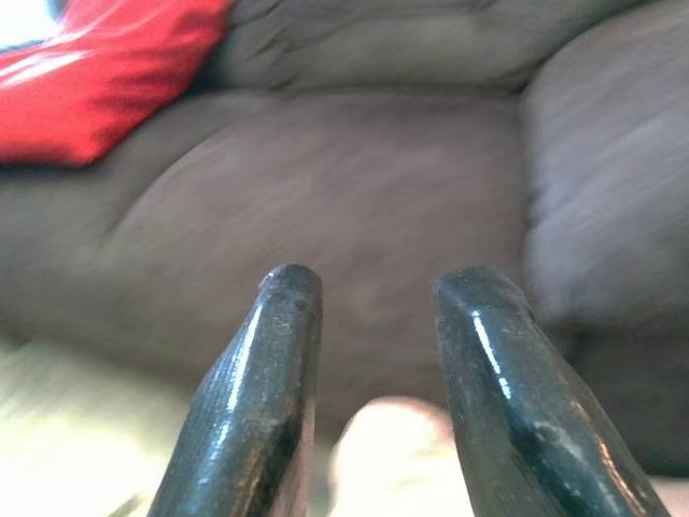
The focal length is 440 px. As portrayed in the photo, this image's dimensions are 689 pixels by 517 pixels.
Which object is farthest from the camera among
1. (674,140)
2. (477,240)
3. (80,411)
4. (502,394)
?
(80,411)

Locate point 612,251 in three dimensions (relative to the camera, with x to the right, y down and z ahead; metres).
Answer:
(0.159, -0.001, 0.261)

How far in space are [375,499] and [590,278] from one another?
23.6 centimetres

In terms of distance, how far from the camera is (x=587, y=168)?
1.047 ft

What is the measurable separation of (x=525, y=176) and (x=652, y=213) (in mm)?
191

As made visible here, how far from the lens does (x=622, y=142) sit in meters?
0.31

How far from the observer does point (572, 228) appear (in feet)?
0.96

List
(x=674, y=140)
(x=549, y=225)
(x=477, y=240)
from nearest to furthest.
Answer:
(x=674, y=140)
(x=549, y=225)
(x=477, y=240)

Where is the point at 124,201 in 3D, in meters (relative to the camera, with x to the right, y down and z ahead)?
(-0.283, -0.065, 0.544)

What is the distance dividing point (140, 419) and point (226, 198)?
0.51 metres

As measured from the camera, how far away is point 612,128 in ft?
1.09

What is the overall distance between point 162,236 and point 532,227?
1.253ft

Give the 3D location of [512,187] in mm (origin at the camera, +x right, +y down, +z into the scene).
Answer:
(159, -64, 419)

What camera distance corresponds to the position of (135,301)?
498 mm

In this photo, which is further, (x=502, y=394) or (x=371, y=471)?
(x=371, y=471)

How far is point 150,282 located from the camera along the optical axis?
0.48 meters

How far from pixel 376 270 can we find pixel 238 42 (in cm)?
67.7

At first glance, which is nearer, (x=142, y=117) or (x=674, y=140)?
(x=674, y=140)

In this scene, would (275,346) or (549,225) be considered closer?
(275,346)

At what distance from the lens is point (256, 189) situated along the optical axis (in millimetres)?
479

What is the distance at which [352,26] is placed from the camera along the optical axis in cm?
78.7

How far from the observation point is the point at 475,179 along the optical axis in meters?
0.43

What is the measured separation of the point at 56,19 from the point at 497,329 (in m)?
1.27
